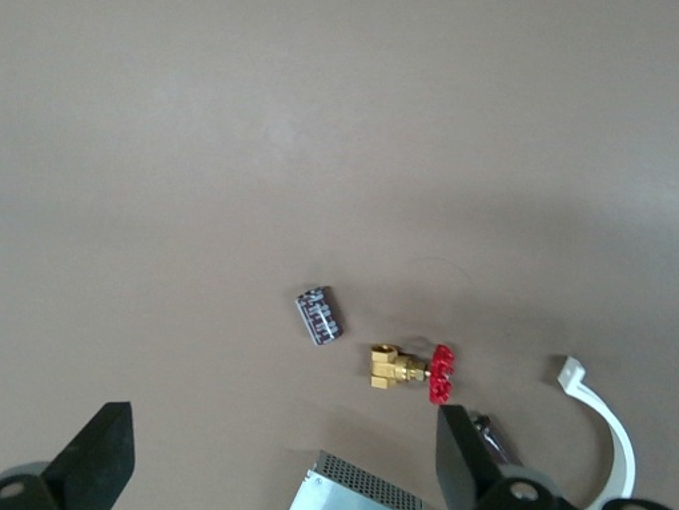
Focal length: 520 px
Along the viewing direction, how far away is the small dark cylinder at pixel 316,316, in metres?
0.467 metres
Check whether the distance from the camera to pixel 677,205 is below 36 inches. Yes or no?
Yes
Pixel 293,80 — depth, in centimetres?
45.9 centimetres
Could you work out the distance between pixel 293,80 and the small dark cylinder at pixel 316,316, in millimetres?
214 millimetres
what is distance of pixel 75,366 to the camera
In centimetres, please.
53.0 centimetres
